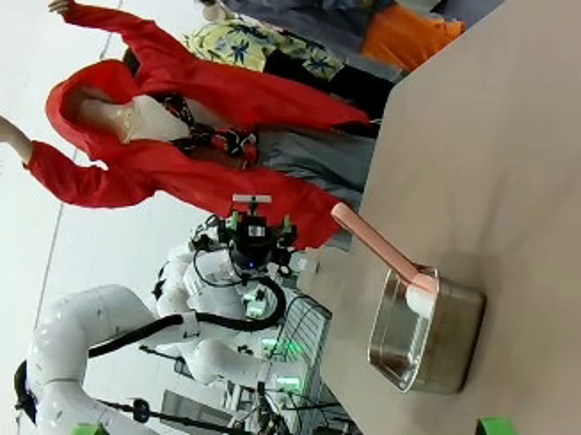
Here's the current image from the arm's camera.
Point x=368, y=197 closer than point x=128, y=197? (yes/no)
yes
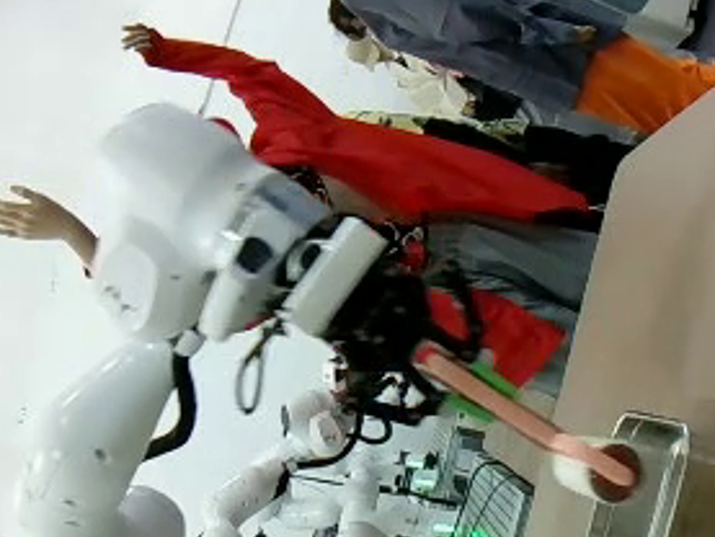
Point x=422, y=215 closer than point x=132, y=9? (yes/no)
yes
